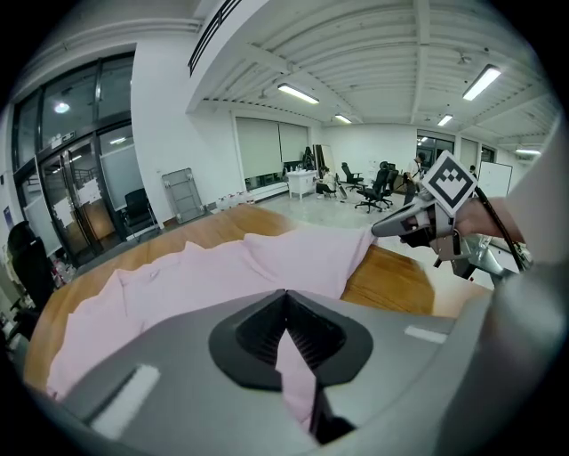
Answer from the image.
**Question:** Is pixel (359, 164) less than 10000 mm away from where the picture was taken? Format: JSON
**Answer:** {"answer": true}

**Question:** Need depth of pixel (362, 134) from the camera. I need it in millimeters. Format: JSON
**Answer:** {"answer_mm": 4261}

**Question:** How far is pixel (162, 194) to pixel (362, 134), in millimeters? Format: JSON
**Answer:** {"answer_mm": 6714}

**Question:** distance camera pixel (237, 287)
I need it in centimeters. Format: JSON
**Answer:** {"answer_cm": 18.4}

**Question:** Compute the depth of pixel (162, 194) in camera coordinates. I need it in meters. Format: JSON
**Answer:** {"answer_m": 2.233}

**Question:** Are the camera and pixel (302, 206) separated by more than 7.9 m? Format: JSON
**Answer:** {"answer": false}

